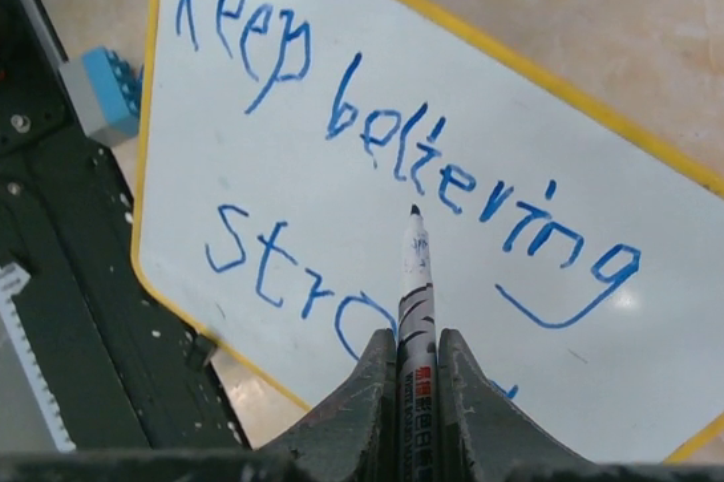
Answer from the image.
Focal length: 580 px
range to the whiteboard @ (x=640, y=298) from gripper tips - 13.7 centimeters
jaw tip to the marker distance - 3.7 centimeters
